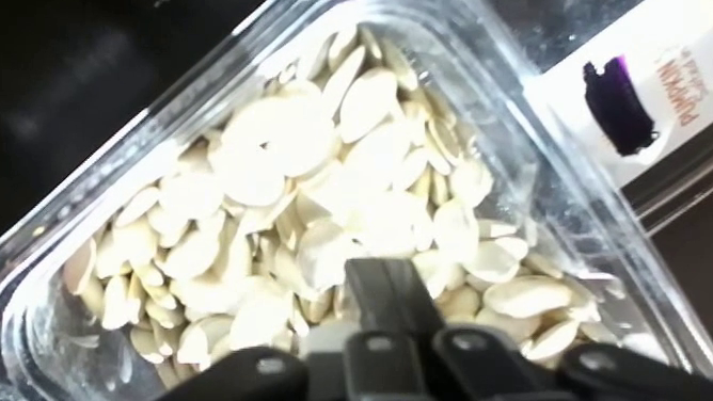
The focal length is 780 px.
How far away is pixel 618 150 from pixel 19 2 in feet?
0.63

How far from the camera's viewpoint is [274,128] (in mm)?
185

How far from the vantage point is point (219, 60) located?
0.16 meters

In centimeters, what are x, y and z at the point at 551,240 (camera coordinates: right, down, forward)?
(5.0, 1.1, 21.3)

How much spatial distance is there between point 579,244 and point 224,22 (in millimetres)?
112

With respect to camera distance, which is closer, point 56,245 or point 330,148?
point 56,245

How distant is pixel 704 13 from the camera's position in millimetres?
260

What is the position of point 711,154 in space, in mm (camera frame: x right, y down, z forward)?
(117, -15, 282)

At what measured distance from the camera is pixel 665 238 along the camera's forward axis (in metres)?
0.29

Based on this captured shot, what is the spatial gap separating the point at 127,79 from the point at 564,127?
116mm

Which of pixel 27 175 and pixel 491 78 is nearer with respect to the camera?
pixel 491 78

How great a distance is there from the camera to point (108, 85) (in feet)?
0.71

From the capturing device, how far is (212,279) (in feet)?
0.67

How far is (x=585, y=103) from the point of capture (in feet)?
0.85

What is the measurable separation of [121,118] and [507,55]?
10.9 cm

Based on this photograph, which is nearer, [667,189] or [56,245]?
[56,245]

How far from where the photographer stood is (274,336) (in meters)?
0.21
